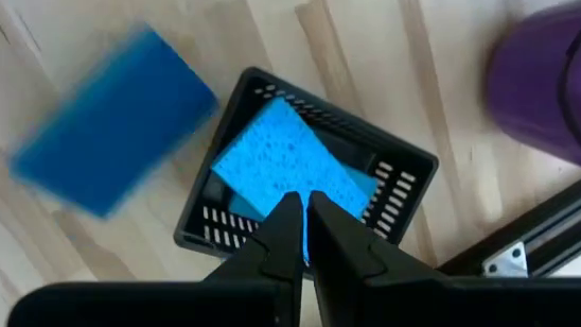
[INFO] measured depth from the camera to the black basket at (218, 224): 249 mm
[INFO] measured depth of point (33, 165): 218 mm
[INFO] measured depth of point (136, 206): 255 mm
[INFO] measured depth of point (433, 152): 329 mm
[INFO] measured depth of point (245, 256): 67 mm
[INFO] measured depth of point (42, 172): 220 mm
